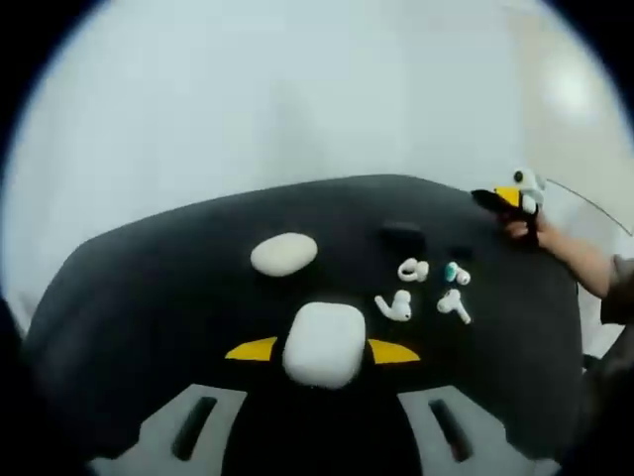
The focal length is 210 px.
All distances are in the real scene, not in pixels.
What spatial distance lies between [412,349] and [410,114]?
90.0 centimetres

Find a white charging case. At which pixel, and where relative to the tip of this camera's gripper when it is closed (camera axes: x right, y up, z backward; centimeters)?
(324,342), offset (0.3, 0.1, 2.8)

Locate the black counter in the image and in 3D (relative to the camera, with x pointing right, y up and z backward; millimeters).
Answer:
(149, 297), at (-163, -51, -141)

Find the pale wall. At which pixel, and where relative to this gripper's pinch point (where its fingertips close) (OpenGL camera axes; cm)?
(297, 89), offset (-6.8, 47.3, -33.8)

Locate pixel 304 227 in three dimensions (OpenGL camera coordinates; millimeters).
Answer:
(-25, 21, -283)

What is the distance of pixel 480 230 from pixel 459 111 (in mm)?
571

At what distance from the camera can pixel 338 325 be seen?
10.5 cm

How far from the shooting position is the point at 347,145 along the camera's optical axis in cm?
63.5

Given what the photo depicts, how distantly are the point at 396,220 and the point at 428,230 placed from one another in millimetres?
54

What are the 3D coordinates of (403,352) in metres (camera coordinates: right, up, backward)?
(0.040, -0.054, -0.089)

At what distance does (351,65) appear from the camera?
502 mm

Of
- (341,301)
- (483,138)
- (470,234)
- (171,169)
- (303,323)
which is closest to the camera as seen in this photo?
(303,323)

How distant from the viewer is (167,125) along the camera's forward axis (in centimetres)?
31.8

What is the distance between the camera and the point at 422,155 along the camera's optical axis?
2.432 ft

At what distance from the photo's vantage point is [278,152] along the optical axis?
0.520m

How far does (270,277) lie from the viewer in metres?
0.183

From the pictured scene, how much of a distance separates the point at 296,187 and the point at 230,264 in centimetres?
34.9

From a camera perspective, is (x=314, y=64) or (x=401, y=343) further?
(x=314, y=64)

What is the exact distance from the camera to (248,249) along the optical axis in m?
0.228

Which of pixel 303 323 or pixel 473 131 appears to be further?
pixel 473 131
